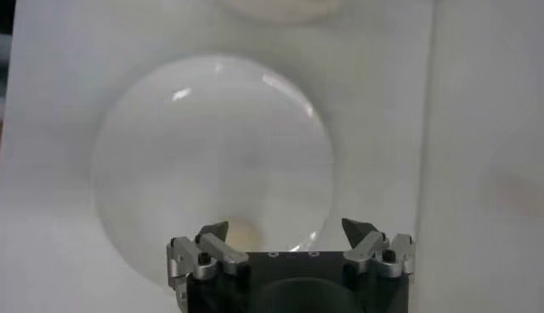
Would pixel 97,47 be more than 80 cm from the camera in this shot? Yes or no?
no

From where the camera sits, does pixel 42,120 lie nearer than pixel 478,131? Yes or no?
yes

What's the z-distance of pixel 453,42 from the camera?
~44 cm

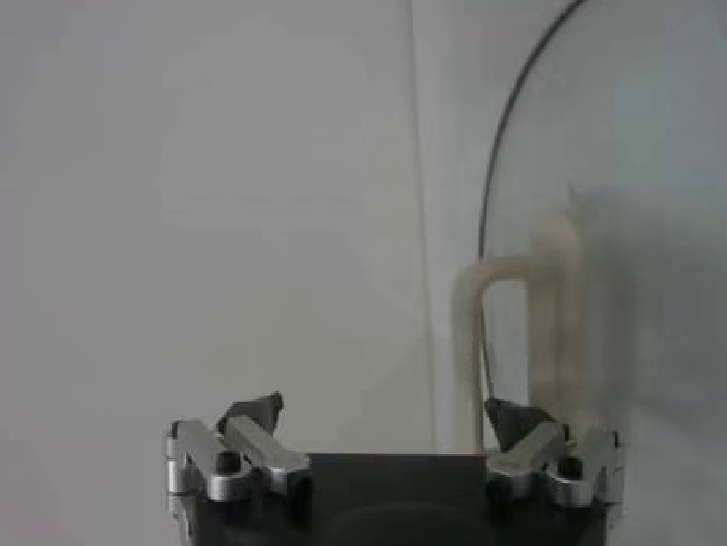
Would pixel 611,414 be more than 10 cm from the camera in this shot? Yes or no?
yes

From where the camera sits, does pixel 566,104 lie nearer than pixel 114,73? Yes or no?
yes

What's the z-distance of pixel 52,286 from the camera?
~46 cm

